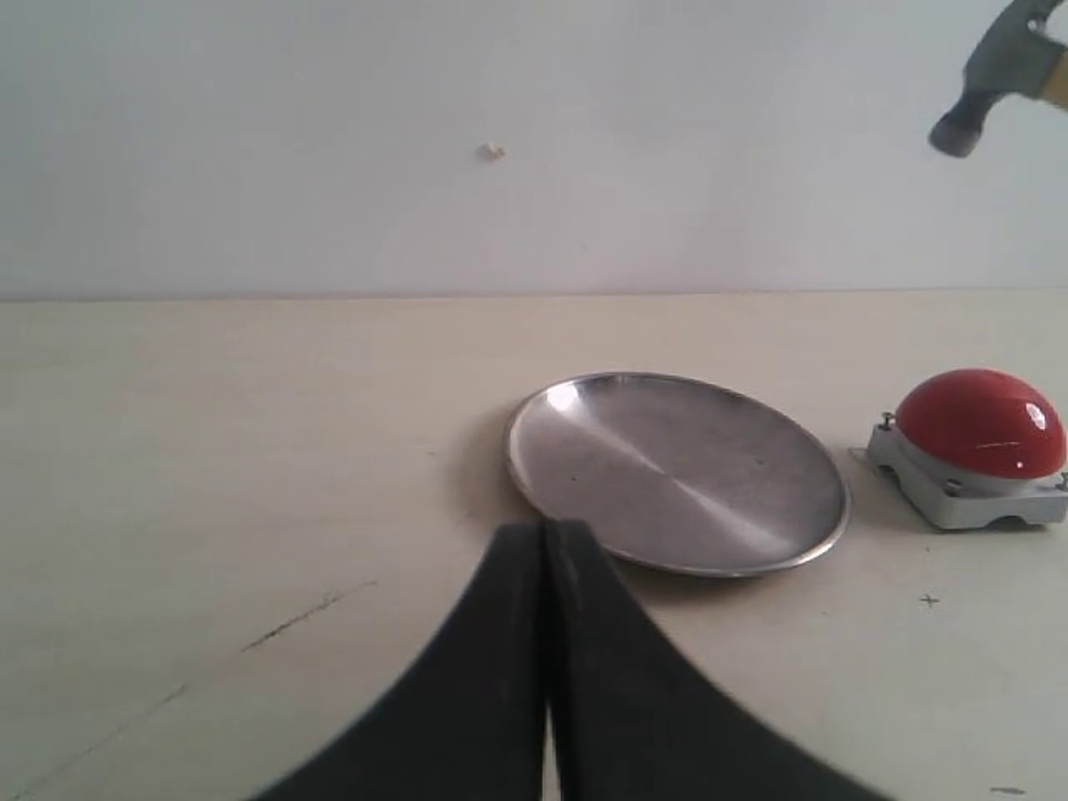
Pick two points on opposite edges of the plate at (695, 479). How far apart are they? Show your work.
Real span ≈ 19.8 cm
Edge pixels: (507, 428), (847, 521)
Span in pixels = √((847 - 507)² + (521 - 428)²) = 352 px
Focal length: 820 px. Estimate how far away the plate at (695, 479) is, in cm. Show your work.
Depth = focal length · real span / span in pixels = 820 · 19.8 / 352 = 46.1 cm
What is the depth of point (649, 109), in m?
0.668
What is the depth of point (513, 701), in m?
0.073
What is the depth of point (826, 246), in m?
0.774
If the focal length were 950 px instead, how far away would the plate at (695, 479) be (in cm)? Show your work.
Depth = focal length · real span / span in pixels = 950 · 19.8 / 352 = 53.4 cm
